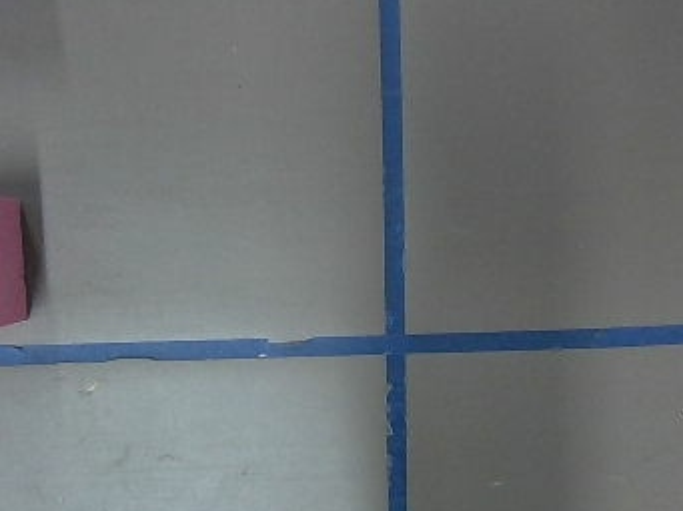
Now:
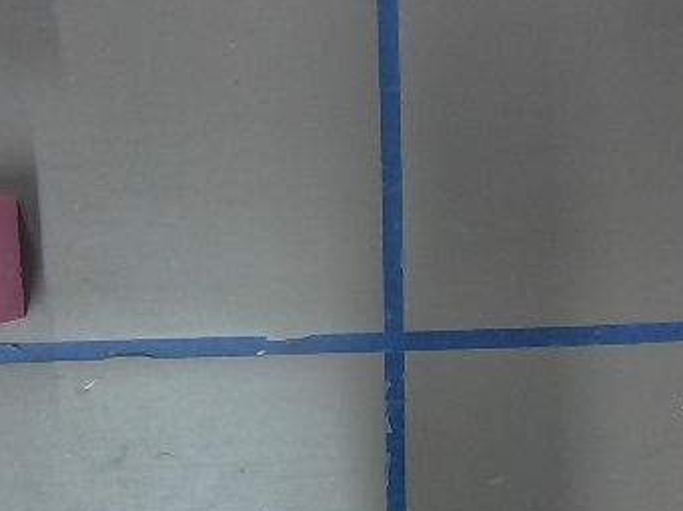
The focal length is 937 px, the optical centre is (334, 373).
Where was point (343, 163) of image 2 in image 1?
[345, 166]
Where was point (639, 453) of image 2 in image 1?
[640, 456]
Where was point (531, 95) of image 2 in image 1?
[532, 99]
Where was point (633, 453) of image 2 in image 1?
[634, 456]
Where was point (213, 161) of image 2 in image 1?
[215, 164]
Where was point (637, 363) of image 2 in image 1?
[638, 366]
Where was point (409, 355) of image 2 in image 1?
[410, 358]
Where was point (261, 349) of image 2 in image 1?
[262, 352]
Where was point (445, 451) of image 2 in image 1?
[446, 454]
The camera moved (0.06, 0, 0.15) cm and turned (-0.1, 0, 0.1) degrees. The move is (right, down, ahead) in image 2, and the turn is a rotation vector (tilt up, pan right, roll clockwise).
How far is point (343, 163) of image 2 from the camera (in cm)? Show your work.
Same point in image 1: (345, 166)
Lens distortion: small
Corrected for the turn = (345, 166) rotated by (0.1, 0, -0.1) degrees = (345, 164)
Parallax in x = 345 - 343 = 2 px, too small to triangulate
Estimated depth ~ 45.2 cm
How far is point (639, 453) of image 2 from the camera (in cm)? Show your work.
Same point in image 1: (640, 456)
Lens distortion: small
Corrected for the turn = (640, 456) rotated by (0.1, 0, -0.1) degrees = (640, 454)
Parallax in x = 640 - 639 = 1 px, too small to triangulate
Estimated depth ~ 47.6 cm
